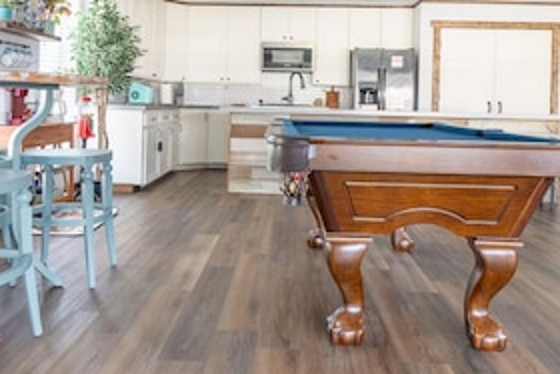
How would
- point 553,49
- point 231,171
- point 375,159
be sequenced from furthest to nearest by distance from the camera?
point 553,49, point 231,171, point 375,159

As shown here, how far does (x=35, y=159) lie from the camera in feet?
9.94

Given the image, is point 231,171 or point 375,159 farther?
point 231,171

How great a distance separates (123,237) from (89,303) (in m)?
1.34

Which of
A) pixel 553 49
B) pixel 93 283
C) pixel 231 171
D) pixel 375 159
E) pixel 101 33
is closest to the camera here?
pixel 375 159

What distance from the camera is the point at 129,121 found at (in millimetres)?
6014

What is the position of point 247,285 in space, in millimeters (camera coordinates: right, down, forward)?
(-173, 485, 3132)

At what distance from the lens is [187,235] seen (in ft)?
13.8

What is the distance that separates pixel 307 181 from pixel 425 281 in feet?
4.18

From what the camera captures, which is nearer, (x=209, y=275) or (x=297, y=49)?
(x=209, y=275)

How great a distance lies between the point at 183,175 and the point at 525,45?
482cm

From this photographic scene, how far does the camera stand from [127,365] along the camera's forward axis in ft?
7.14

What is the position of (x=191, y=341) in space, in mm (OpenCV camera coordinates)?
(-351, 586, 2403)

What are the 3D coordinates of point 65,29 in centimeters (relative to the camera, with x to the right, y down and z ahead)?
(-205, -151, 541)

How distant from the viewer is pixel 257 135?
6.34 meters

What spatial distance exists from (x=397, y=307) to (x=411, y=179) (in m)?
0.85

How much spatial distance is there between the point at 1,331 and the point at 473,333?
187 centimetres

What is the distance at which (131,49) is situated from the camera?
16.7 feet

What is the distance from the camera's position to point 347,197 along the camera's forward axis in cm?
232

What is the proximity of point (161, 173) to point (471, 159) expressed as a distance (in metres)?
5.11

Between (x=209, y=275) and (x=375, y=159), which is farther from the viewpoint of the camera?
(x=209, y=275)

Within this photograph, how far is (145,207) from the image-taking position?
17.2 ft

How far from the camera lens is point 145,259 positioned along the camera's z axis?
356cm
